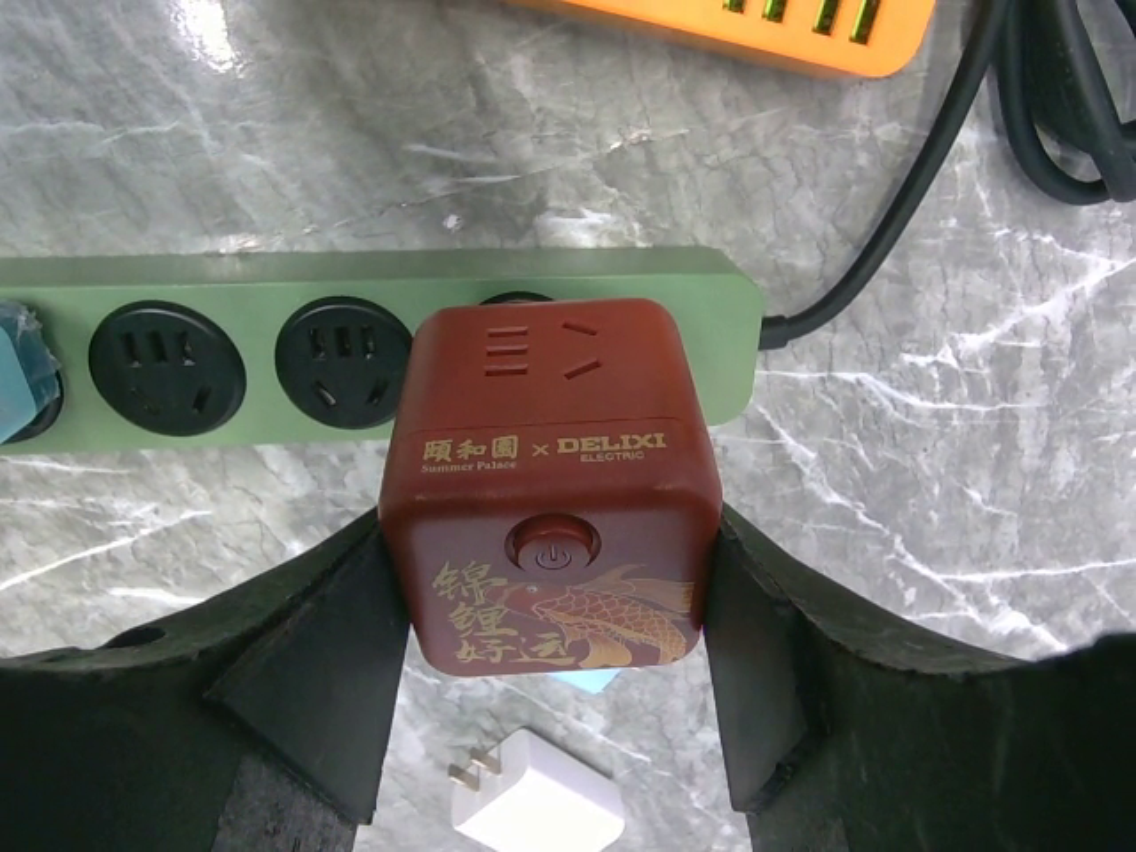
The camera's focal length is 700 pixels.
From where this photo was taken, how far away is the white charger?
278 millimeters.

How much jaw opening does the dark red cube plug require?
54 millimeters.

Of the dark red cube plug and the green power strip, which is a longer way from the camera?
The green power strip.

